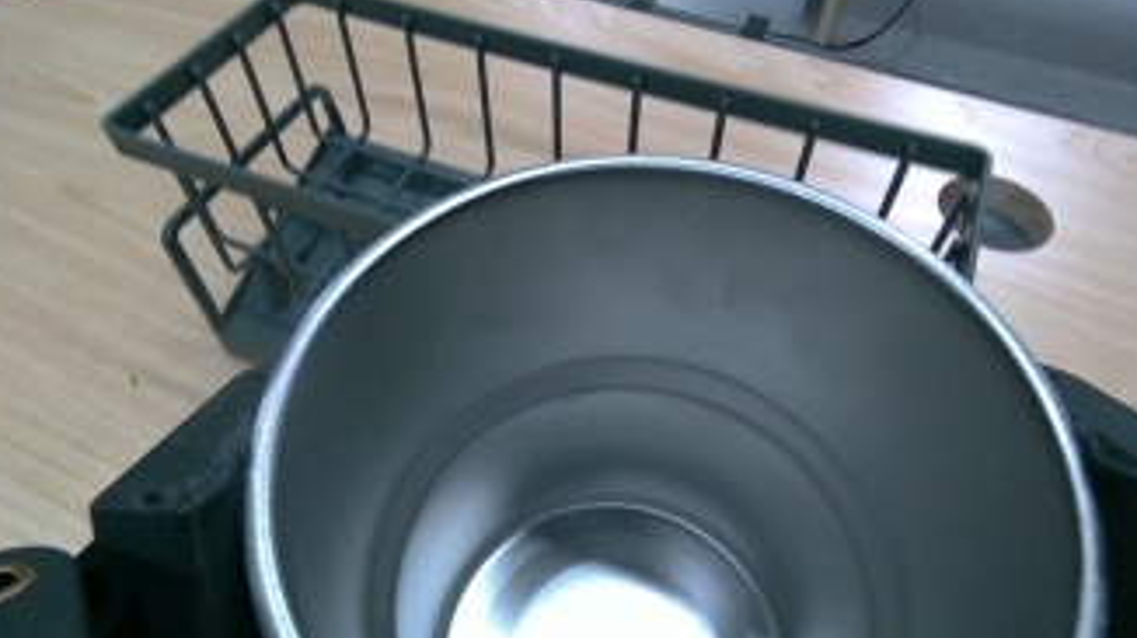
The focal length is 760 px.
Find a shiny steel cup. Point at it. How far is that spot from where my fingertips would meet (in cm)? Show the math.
Where the fingertips would meet: at (641, 385), depth ~ 11.2 cm
Shiny steel cup: at (671, 517), depth ~ 11.9 cm
Forward = object depth - fingertip depth = 11.9 - 11.2 = 0.7 cm
Right of the fingertips ~ 0.5 cm
Down from the fingertips ~ 2.1 cm
Total distance = sqrt(forward**2 + right**2 + down**2) = sqrt(0.7**2 + 0.5**2 + 2.1**2) = 2.3 cm
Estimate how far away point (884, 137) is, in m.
0.216
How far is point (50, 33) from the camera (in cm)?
41.9
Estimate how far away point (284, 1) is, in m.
0.255
